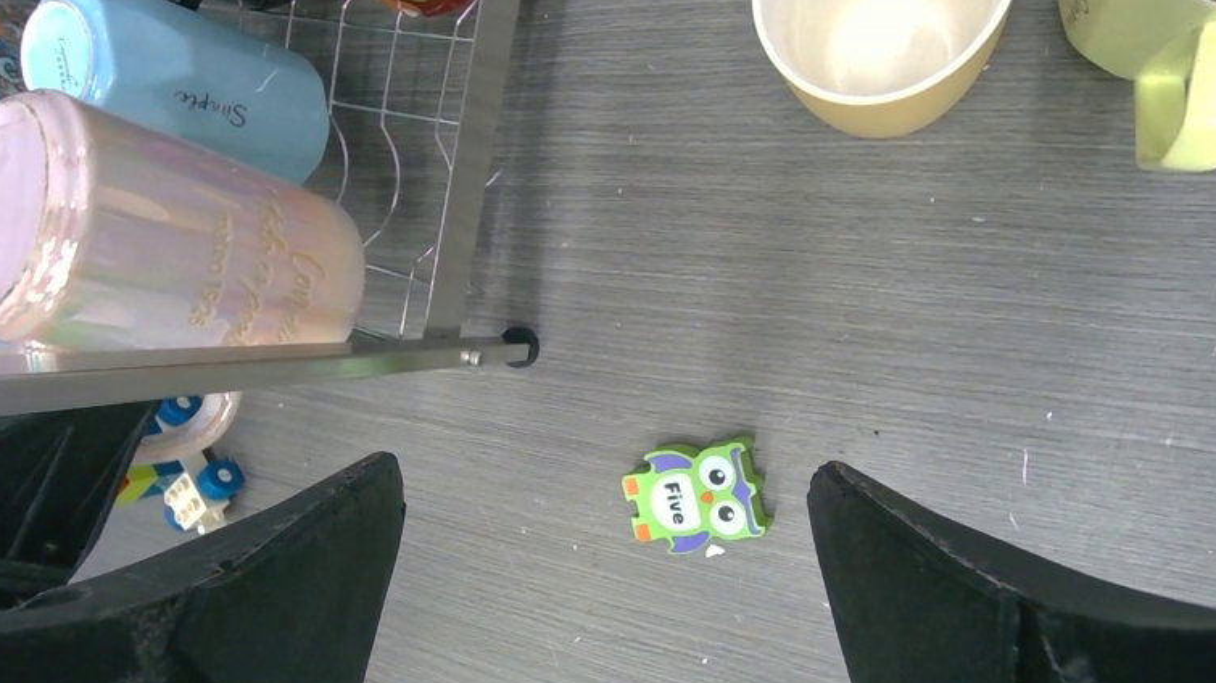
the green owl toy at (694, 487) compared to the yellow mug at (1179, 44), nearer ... yellow mug
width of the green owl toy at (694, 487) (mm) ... 67
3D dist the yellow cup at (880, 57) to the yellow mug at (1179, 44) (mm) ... 123
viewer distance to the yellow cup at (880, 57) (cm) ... 31.0
